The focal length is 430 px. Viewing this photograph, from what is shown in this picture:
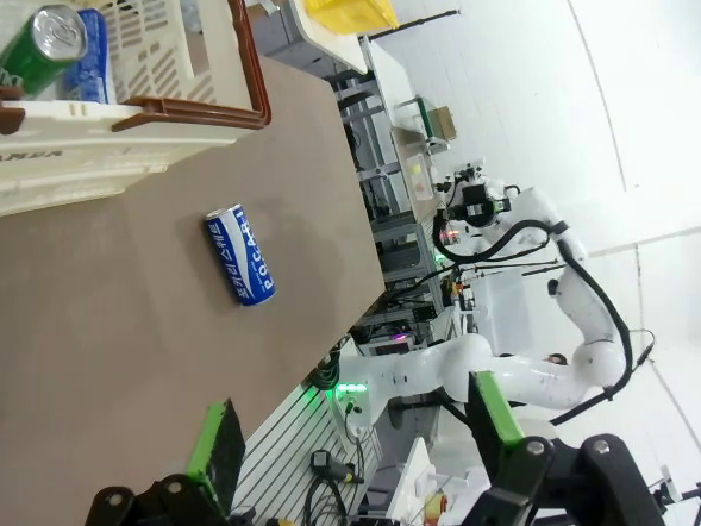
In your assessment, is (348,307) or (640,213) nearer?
(348,307)

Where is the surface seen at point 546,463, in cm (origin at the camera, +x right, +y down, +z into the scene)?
(4.9, 5.0, 9.2)

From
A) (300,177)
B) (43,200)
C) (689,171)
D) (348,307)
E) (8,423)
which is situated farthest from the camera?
(689,171)

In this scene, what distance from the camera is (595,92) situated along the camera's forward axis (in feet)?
11.348

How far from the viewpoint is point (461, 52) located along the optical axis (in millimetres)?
3905

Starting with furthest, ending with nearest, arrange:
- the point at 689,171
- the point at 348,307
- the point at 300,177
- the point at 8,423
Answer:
the point at 689,171 > the point at 348,307 > the point at 300,177 > the point at 8,423

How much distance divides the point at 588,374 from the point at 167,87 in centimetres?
94.9

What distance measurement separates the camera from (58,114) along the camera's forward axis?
0.530ft

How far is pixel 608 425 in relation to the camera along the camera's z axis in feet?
9.427

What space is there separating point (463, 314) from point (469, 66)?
8.191ft

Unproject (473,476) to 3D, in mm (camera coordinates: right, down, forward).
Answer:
(422, 730, 1313)

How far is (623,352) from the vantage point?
31.62 inches

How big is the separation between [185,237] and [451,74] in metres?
4.157

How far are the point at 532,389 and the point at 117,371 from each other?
0.852 metres

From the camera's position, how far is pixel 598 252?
12.414 ft

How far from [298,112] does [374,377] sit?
65.8 centimetres

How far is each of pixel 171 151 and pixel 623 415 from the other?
3753 mm

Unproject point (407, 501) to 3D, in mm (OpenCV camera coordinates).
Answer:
(169, 693, 1118)

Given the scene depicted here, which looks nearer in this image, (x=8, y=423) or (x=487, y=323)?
(x=8, y=423)

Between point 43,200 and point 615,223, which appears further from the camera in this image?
point 615,223

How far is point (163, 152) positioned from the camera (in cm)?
31.7

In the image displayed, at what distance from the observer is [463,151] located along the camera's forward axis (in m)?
4.163

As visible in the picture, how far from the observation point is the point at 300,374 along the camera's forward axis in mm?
698
